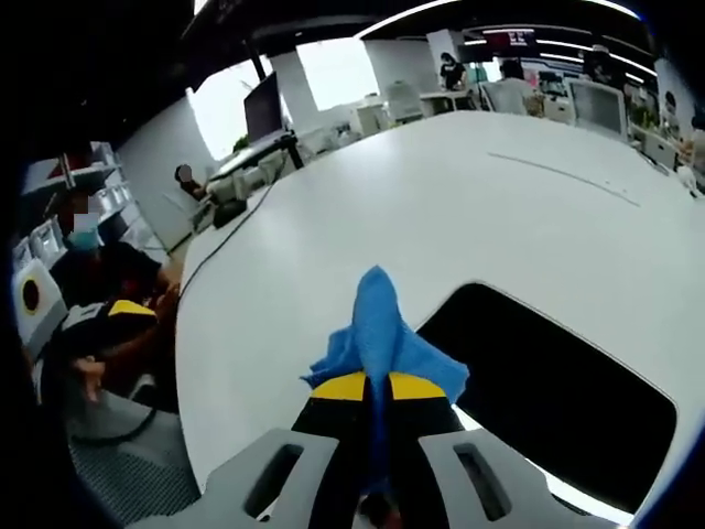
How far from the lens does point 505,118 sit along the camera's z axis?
2.021 ft

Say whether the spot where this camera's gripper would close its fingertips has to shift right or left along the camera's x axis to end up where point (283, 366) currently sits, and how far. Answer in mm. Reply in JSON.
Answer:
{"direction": "left", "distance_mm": 74}

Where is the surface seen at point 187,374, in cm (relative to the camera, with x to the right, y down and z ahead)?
(-18.6, 10.9, 17.2)

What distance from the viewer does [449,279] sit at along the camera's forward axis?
0.175 metres

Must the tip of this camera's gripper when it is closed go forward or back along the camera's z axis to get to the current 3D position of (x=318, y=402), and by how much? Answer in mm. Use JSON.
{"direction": "back", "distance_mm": 52}

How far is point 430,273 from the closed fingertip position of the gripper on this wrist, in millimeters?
88

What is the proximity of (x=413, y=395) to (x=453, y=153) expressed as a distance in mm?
438

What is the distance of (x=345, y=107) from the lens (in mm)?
4172

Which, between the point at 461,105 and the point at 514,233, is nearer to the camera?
the point at 514,233

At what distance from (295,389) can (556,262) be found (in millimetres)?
229

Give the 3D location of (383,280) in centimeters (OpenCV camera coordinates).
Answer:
(1.0, 0.6, 13.8)

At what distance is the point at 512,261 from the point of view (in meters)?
0.167

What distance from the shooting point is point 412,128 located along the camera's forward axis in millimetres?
670

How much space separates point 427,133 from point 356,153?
0.217 metres

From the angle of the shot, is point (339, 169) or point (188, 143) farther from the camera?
point (188, 143)

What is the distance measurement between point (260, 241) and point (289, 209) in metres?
0.089

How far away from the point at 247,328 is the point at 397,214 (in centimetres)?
20.6

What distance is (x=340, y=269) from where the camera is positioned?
22.1 centimetres

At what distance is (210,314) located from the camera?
23.2 cm

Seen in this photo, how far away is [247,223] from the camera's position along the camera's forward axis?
417 mm

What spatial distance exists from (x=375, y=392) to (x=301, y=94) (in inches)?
211.02

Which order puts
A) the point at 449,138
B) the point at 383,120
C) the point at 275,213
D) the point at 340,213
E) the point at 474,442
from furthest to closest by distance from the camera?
the point at 383,120 → the point at 449,138 → the point at 275,213 → the point at 340,213 → the point at 474,442

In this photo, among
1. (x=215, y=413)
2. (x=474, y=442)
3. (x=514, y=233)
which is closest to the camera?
(x=474, y=442)

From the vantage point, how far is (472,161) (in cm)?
34.1

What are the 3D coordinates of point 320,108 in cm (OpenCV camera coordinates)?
(-97.9, -342.5, 400.6)

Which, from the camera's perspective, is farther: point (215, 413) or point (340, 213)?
point (340, 213)

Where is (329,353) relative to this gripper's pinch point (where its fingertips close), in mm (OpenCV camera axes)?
(-33, -6, 3)
